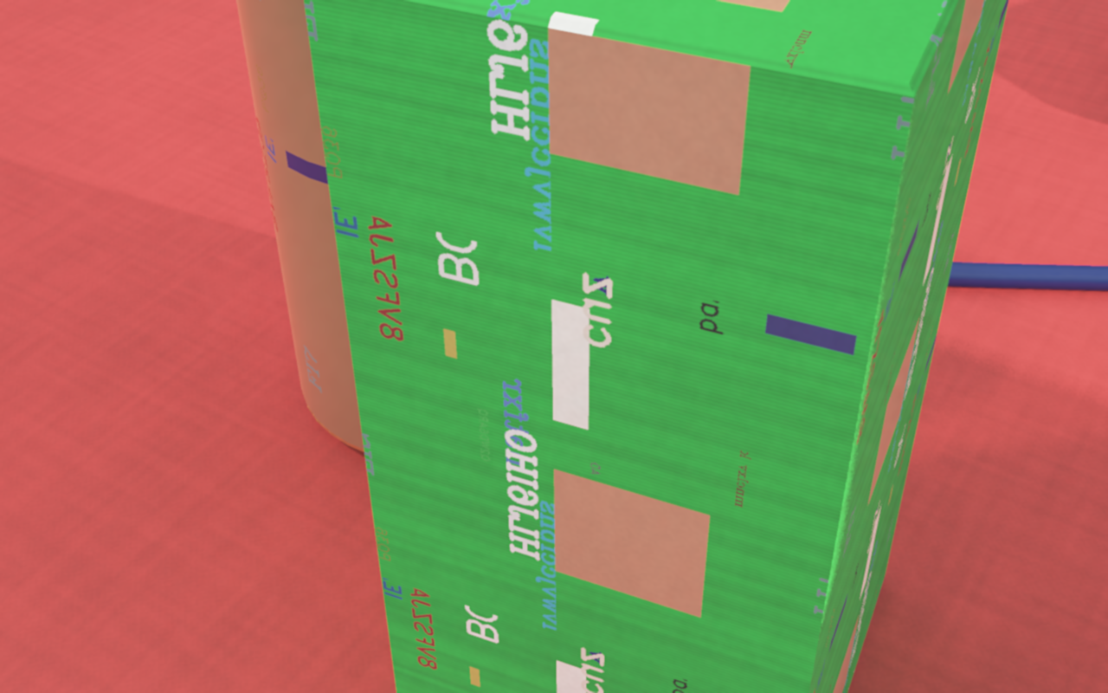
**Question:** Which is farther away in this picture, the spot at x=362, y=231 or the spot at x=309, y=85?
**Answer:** The spot at x=309, y=85 is further away.

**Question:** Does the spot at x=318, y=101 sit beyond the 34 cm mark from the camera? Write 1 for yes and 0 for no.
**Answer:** 0

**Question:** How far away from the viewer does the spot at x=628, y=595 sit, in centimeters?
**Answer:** I'd estimate 18.2 cm.

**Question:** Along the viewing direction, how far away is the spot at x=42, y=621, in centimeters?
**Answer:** I'd estimate 28.0 cm.

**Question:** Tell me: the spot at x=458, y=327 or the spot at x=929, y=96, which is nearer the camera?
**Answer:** The spot at x=929, y=96, by the look of it.

